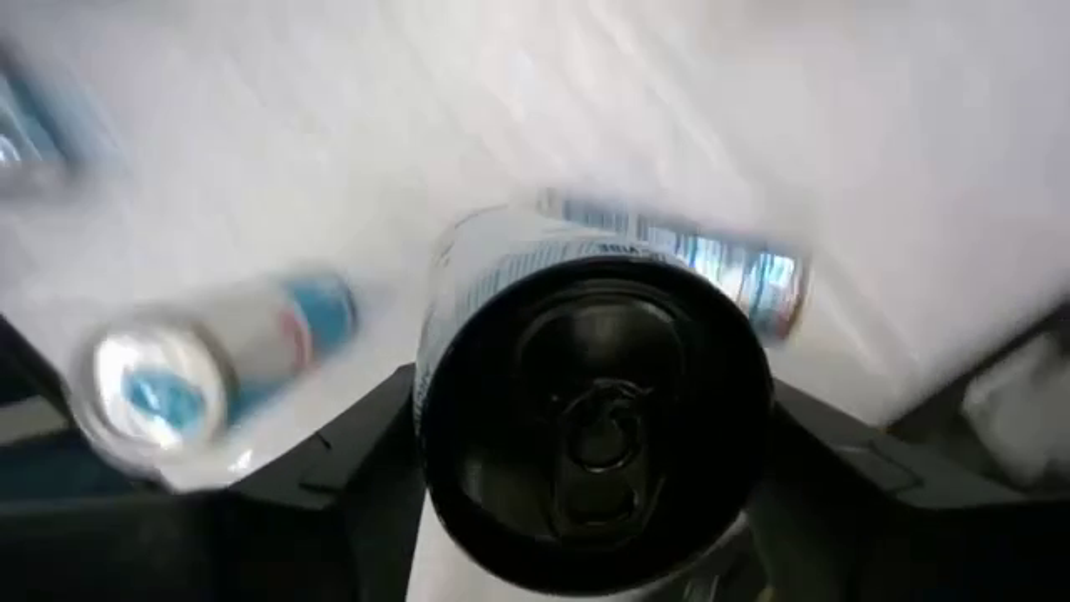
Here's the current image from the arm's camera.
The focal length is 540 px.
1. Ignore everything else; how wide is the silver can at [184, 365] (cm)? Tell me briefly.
A grasp on the silver can at [184, 365] requires a jaw opening of about 4 cm.
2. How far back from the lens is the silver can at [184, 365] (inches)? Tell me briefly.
The estimated depth of the silver can at [184, 365] from the camera is 7 in.
